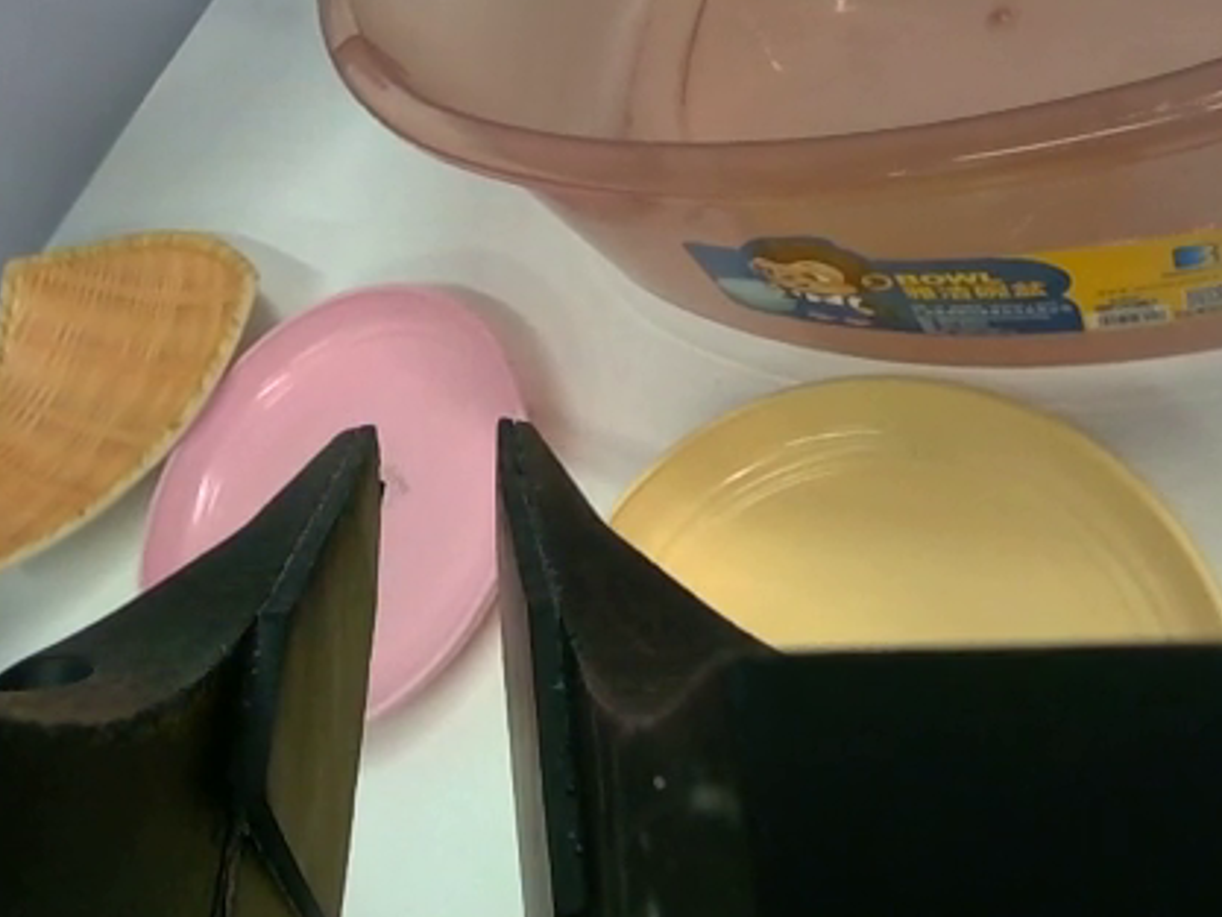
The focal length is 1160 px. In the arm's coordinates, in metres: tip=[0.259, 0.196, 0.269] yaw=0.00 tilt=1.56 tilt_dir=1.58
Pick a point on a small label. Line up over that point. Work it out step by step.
Small label: at (1191, 276)
Spot straight below the gripper: (941, 854)
Error right in the picture ≈ 0.107 m
Error up in the picture ≈ 0.102 m
Picture right, in the arm's axes = (cos(yaw), sin(yaw)) = (cos(0.00), sin(0.00)) = (1.000, 0.000)
Picture up, in the arm's axes = (-sin(yaw), cos(yaw)) = (0.000, 1.000)
Move = error right × picture right + error up × picture up = 0.107 × (1.000, 0.000) + 0.102 × (0.000, 1.000) = (0.107, 0.102) m
Goal = tip + move = (0.259, 0.196) + (0.107, 0.102) = (0.366, 0.298) m
Distance to move = √(0.107² + 0.102²) = 0.148 m
Lined up already (within 0.02 m)? 0.148 ≥ 0.02, so no
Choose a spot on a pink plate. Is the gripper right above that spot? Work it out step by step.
Pink plate: at (402, 364)
Spot straight below the gripper: (941, 854)
Error right in the picture ≈ -0.173 m
Error up in the picture ≈ 0.219 m
Picture right, in the arm's axes = (cos(yaw), sin(yaw)) = (cos(0.00), sin(0.00)) = (1.000, 0.000)
Picture up, in the arm's axes = (-sin(yaw), cos(yaw)) = (0.000, 1.000)
Move = error right × picture right + error up × picture up = -0.173 × (1.000, 0.000) + 0.219 × (0.000, 1.000) = (-0.173, 0.219) m
Goal = tip + move = (0.259, 0.196) + (-0.173, 0.219) = (0.086, 0.415) m
Distance to move = √((-0.173)² + 0.219²) = 0.279 m
Lined up (within 0.02 m)? 0.279 ≥ 0.02, so no
